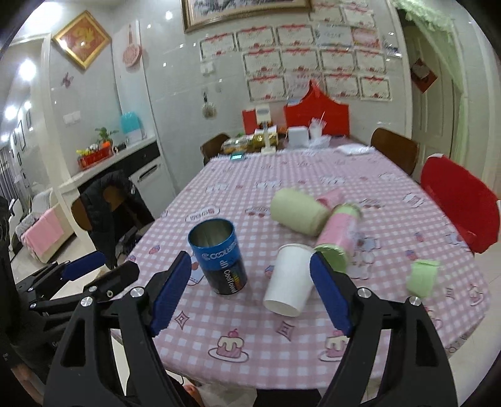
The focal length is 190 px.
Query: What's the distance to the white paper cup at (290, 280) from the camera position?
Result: 23.6 cm
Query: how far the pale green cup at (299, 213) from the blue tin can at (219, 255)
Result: 18.6 cm
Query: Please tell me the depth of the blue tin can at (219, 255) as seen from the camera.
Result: 24.3 cm
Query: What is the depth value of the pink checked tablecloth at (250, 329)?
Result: 23.4 cm
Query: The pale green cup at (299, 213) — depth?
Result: 36.2 cm
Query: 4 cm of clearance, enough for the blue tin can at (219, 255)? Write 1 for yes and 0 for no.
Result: 0
